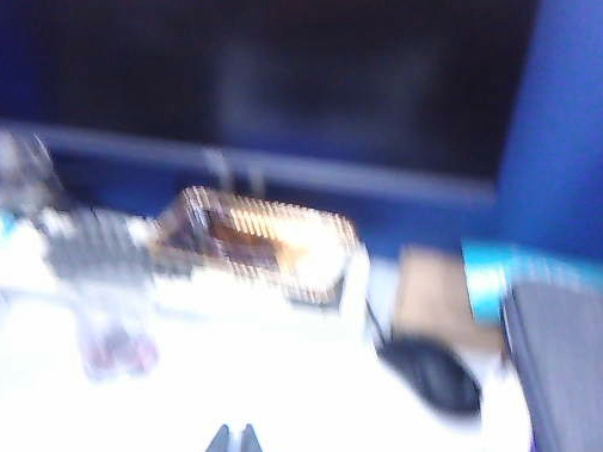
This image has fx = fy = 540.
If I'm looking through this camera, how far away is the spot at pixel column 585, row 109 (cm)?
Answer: 61.4 centimeters
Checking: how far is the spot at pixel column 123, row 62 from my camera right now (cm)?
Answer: 60.5 centimeters
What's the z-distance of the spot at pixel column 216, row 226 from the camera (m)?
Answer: 0.684 meters
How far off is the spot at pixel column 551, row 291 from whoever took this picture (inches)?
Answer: 20.2 inches
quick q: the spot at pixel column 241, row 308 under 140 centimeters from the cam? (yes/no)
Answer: yes
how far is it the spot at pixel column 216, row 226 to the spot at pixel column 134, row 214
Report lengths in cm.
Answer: 23.0 centimeters
